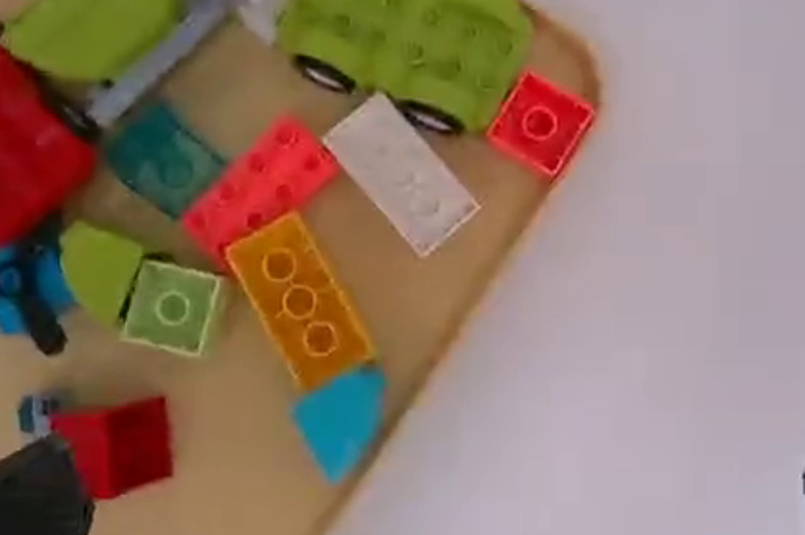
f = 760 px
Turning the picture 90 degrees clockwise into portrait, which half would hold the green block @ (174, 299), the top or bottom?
top
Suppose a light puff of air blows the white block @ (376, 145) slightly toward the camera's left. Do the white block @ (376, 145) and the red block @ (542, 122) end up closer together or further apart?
further apart
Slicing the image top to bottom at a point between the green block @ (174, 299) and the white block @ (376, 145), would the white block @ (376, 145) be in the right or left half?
right
